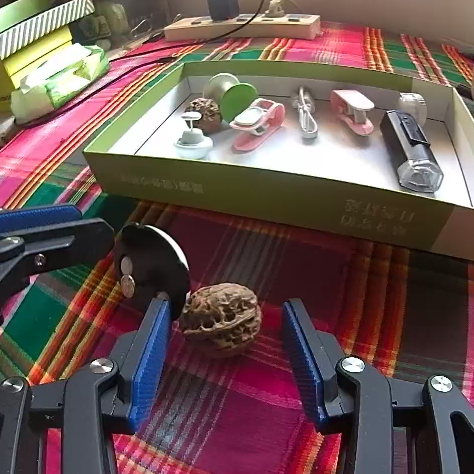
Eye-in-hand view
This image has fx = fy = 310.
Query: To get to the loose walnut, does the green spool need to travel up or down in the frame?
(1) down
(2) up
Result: 1
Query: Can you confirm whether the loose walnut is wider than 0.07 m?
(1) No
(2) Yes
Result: 1
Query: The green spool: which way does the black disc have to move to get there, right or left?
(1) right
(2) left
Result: 1
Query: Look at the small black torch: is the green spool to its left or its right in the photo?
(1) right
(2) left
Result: 2
